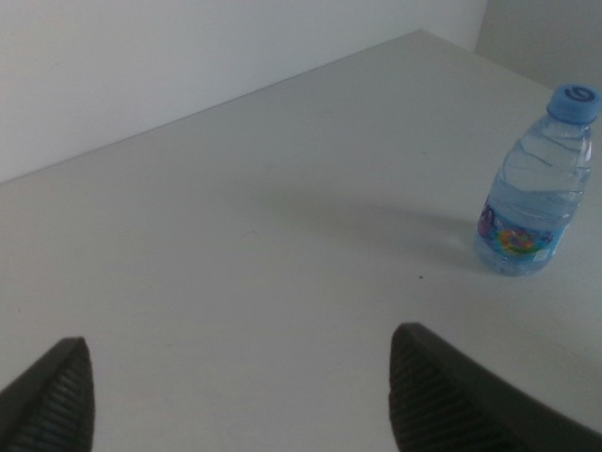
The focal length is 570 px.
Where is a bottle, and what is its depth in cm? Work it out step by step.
Location: (542, 176)
Endpoints: (497, 270), (588, 87)
Span in pixels = sqrt((588 - 497)^2 + (270 - 87)^2) = 204 px
True span: about 16.2 cm
Distance = focal length * true span / span in pixels = 570 * 16.2 / 204 = 45.3 cm
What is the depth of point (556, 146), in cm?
41.4
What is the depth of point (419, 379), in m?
0.102
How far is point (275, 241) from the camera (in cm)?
53.1
